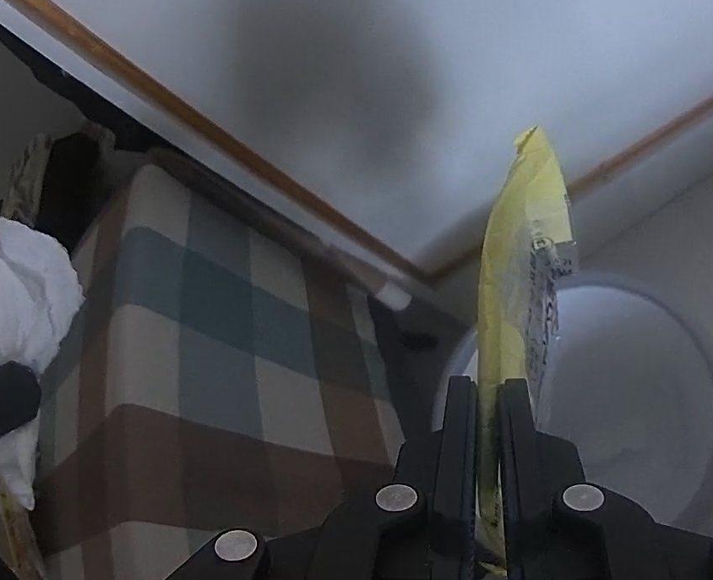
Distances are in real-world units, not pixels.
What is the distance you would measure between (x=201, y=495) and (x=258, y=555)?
216mm

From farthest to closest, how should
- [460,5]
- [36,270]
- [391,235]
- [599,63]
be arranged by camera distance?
[391,235]
[599,63]
[460,5]
[36,270]

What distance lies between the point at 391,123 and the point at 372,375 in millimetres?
219

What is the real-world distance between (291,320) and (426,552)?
0.35 metres

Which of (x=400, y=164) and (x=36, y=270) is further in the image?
(x=400, y=164)

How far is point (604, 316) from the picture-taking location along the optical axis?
352 mm

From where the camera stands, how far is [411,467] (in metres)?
0.09

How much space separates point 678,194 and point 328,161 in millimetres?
401

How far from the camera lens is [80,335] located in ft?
1.20

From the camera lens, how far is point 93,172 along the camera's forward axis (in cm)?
148.9

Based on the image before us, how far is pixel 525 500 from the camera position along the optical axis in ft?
0.26

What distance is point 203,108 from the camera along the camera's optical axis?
33.5 cm

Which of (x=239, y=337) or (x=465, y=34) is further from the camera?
(x=239, y=337)

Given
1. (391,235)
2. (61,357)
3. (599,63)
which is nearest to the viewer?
(599,63)

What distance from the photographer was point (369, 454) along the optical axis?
39.4 cm

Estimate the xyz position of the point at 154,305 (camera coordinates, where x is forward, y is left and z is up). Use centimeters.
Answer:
(31.2, 12.9, -1.1)

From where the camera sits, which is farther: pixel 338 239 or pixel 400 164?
pixel 338 239

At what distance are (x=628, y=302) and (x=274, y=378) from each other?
251 millimetres

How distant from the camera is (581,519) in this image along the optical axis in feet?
0.23

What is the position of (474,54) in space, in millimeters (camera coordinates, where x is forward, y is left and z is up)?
(333, -77, 166)

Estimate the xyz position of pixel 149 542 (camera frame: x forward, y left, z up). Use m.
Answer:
(0.224, 0.109, -0.123)

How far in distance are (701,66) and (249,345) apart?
44.3 cm

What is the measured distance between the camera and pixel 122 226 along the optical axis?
1.200ft
